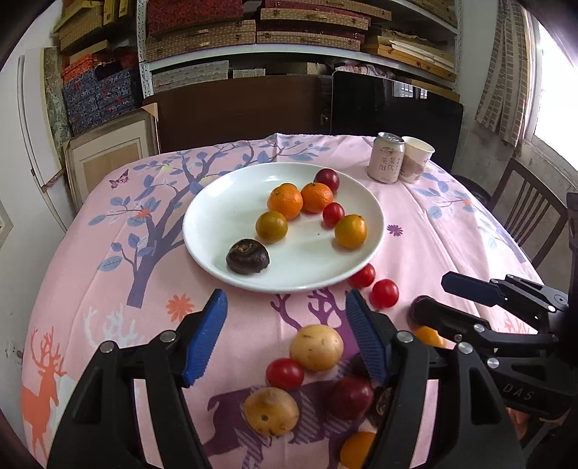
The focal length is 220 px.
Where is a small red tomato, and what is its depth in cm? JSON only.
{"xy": [333, 214], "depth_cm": 26.8}
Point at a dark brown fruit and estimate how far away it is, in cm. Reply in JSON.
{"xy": [247, 255], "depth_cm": 22.0}
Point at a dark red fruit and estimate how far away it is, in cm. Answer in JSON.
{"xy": [327, 179], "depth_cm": 31.4}
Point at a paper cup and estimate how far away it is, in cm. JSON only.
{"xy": [416, 164], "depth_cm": 36.5}
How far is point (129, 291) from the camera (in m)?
0.213
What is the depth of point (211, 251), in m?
0.245
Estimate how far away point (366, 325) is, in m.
0.088
